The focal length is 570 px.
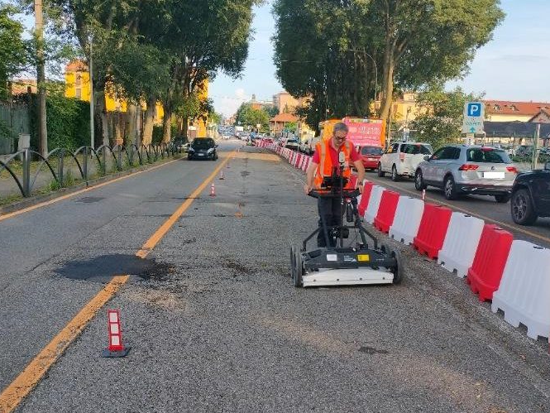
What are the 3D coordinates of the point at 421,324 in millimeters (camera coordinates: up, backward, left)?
(-1038, -4918, -1285)

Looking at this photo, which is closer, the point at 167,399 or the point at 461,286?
the point at 167,399

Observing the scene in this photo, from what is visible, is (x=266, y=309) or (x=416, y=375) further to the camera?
(x=266, y=309)

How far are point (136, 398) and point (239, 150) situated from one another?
192 feet

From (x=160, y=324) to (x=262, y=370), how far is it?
1298mm

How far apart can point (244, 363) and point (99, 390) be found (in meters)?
0.97

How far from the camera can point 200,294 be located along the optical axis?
584 cm

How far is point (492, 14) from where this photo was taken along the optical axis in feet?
120

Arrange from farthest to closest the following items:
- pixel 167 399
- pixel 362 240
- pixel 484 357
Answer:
pixel 362 240 → pixel 484 357 → pixel 167 399

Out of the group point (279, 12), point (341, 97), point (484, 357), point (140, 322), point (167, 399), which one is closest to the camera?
point (167, 399)

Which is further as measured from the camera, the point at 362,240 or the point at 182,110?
the point at 182,110

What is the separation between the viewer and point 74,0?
26235mm

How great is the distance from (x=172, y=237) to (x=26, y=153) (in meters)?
5.84

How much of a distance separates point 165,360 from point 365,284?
8.95ft

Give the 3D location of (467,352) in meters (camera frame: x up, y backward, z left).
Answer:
(-1.12, -4.27, -1.48)

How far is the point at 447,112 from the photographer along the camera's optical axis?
4390cm

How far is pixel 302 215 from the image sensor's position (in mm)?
11714

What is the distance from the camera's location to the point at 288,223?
35.0 feet

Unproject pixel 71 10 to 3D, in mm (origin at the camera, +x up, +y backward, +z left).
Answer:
(9505, -28213, 9836)

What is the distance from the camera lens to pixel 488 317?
517cm

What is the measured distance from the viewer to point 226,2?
30139 mm

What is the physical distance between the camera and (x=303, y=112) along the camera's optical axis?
204ft

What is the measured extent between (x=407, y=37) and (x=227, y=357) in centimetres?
3498
